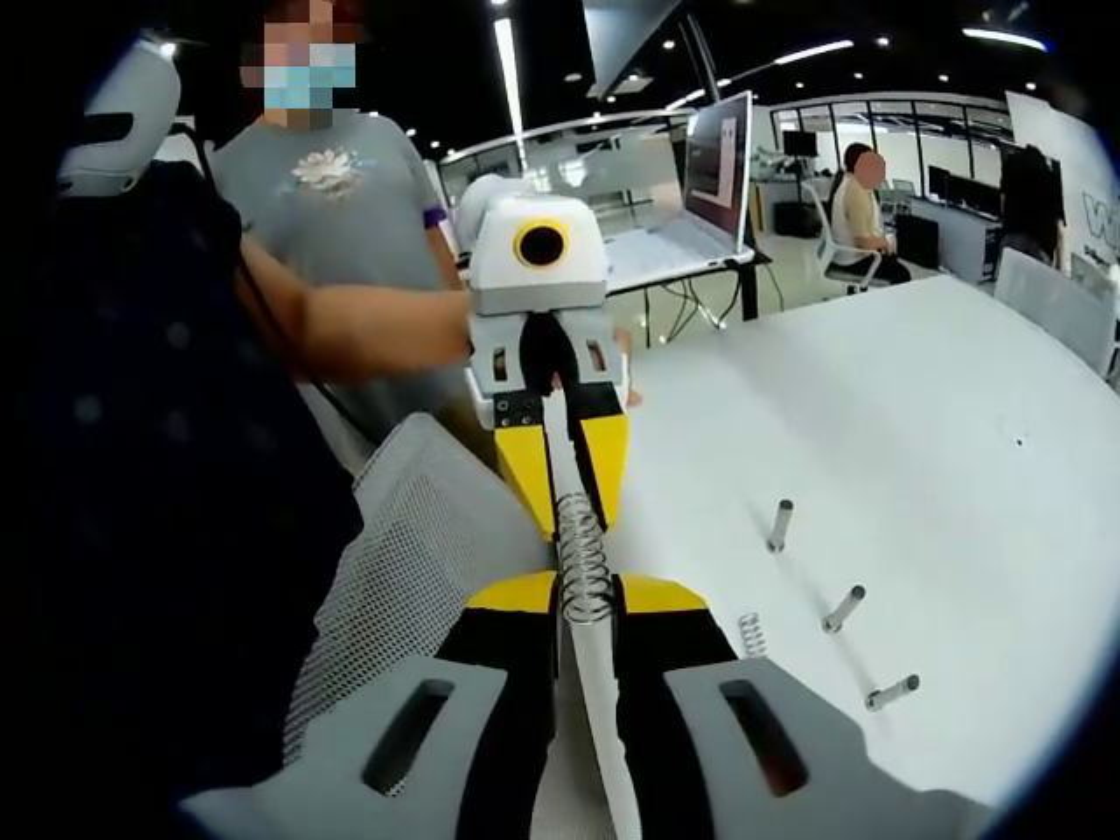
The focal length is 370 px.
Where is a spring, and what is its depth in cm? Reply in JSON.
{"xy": [585, 573], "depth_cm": 11.5}
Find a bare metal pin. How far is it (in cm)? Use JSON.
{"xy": [833, 622], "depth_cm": 18.6}
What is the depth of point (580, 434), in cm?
15.8
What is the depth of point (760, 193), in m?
3.78
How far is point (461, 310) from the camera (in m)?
0.28
